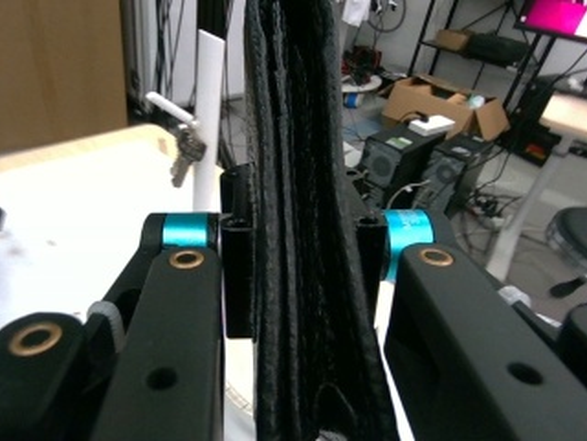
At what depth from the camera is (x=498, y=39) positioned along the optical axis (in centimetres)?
262.7

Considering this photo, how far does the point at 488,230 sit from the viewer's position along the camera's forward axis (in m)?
1.87

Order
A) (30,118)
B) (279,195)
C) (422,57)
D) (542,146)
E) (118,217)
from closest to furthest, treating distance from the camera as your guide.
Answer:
1. (279,195)
2. (118,217)
3. (30,118)
4. (542,146)
5. (422,57)

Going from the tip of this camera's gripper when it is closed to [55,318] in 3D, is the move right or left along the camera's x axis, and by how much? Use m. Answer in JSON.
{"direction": "left", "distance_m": 0.034}

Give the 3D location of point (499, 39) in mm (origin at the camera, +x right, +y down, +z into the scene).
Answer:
(1291, -1139, 2625)

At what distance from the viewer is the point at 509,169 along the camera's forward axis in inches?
94.94

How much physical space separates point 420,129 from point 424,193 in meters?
0.27

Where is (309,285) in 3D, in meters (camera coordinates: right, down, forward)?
(0.003, 0.013, 0.080)

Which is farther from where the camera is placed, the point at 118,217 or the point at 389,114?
the point at 389,114

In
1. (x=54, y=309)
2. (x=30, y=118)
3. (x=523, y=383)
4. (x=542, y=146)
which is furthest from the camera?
(x=542, y=146)

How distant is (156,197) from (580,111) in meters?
1.28

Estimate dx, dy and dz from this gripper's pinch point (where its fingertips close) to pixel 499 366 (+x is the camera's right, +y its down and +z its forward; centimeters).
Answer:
(2.8, 1.2, -6.0)

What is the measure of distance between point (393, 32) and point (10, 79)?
272.8 centimetres

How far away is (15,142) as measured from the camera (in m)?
1.76

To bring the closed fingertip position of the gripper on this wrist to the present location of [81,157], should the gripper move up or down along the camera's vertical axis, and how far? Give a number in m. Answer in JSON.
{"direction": "up", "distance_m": 0.108}

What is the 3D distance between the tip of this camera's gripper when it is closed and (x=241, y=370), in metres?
0.26

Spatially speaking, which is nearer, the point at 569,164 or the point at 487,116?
the point at 569,164

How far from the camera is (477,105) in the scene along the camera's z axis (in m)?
2.35

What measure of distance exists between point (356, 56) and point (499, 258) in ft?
7.82

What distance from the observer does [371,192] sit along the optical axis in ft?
5.61

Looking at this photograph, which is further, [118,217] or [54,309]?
[118,217]

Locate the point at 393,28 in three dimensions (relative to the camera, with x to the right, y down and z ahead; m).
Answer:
(0.782, -1.516, 3.222)

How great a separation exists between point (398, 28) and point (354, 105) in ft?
2.57

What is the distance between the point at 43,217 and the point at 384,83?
3064 millimetres

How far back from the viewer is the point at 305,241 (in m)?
0.08

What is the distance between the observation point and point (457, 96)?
2496 millimetres

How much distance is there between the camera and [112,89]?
192.4 centimetres
